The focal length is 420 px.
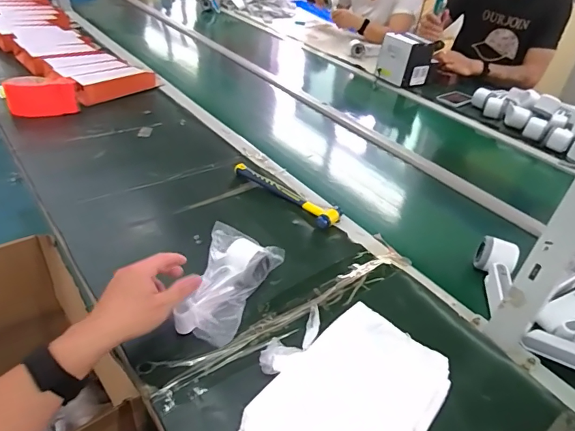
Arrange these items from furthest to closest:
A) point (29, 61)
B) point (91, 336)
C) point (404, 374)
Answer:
point (29, 61), point (404, 374), point (91, 336)

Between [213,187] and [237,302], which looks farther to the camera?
[213,187]

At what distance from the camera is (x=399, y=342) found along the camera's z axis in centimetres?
51.2

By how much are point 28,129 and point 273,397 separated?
2.765 feet

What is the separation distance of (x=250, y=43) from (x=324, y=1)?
55.5cm

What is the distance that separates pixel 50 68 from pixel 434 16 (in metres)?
1.173

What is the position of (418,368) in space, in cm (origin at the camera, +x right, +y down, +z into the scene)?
(15.5, 18.2, 48.6)

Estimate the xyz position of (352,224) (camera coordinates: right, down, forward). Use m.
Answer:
(0.119, 0.018, 0.761)

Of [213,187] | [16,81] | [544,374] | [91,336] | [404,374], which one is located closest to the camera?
[91,336]

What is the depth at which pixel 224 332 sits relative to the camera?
0.538 metres

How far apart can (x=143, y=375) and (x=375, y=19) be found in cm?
191.0

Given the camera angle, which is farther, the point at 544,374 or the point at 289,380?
the point at 544,374

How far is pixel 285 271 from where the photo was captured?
0.652 meters

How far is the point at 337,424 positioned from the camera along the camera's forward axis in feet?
1.414

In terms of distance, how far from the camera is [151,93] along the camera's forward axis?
1.164 meters

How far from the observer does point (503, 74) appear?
4.964 ft

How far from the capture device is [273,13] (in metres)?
1.994

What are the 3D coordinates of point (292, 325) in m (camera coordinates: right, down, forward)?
(0.007, 0.149, 0.558)

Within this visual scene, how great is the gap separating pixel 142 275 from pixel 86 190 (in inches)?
14.51

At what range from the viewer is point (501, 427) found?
47.5 cm

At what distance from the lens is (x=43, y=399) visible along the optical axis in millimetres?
397

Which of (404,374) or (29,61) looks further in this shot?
(29,61)

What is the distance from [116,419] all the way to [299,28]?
73.13 inches
